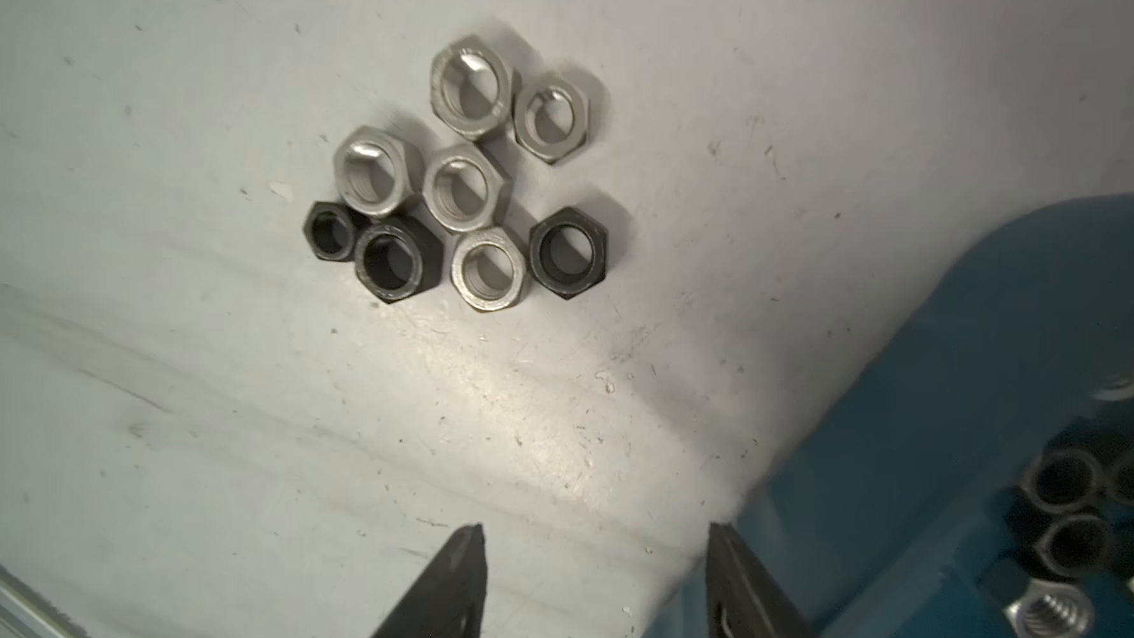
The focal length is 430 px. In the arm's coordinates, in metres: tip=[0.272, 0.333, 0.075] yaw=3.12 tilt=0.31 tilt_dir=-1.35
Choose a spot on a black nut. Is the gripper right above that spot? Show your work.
Black nut: pixel (566, 283)
Spot straight below the gripper: (615, 435)
Offset right in the picture ≈ -0.014 m
Offset up in the picture ≈ 0.051 m
Picture right, in the arm's axes = (cos(yaw), sin(yaw)) = (cos(3.12), sin(3.12)) = (-1.000, 0.022)
Picture up, in the arm's axes = (-sin(yaw), cos(yaw)) = (-0.022, -1.000)
Move = offset right * picture right + offset up * picture up = -0.014 * (-1.000, 0.022) + 0.051 * (-0.022, -1.000) = (0.013, -0.051) m
Target = tip + move = (0.272, 0.333) + (0.013, -0.051) = (0.285, 0.282) m
Length of the move = sqrt(0.013^2 + (-0.051)^2) = 0.053 m
Lined up (within 0.02 m)? 0.053 >= 0.02, so no
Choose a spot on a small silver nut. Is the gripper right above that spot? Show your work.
Small silver nut: pixel (379, 163)
Spot straight below the gripper: (615, 435)
Offset right in the picture ≈ -0.076 m
Offset up in the picture ≈ 0.084 m
Picture right, in the arm's axes = (cos(yaw), sin(yaw)) = (cos(3.12), sin(3.12)) = (-1.000, 0.022)
Picture up, in the arm's axes = (-sin(yaw), cos(yaw)) = (-0.022, -1.000)
Move = offset right * picture right + offset up * picture up = -0.076 * (-1.000, 0.022) + 0.084 * (-0.022, -1.000) = (0.074, -0.086) m
Target = tip + move = (0.272, 0.333) + (0.074, -0.086) = (0.346, 0.247) m
Length of the move = sqrt(0.074^2 + (-0.086)^2) = 0.113 m
Lined up (within 0.02 m)? 0.113 >= 0.02, so no
